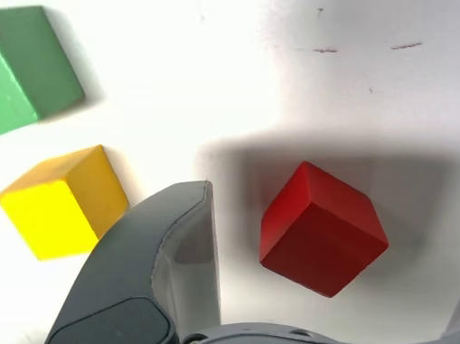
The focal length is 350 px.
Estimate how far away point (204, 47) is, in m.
0.151
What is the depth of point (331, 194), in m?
0.156
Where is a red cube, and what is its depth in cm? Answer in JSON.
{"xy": [322, 232], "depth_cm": 14.8}
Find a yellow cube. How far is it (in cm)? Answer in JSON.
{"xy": [64, 203], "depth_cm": 15.9}
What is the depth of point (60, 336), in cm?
6.9
